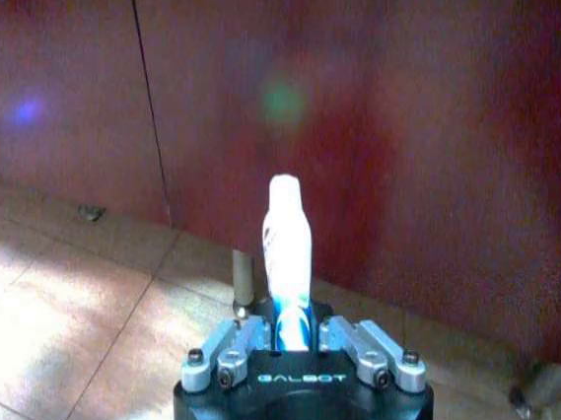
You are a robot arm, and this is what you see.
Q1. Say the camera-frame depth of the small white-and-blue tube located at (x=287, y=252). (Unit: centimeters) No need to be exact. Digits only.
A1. 21

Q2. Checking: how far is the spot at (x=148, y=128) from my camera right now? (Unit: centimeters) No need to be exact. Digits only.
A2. 51

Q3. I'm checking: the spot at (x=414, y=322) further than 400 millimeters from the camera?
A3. yep

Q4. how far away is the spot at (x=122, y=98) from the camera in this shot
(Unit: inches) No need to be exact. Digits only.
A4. 20

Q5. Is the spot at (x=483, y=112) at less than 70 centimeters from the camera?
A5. yep

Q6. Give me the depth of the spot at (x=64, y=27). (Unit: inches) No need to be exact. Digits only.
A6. 19

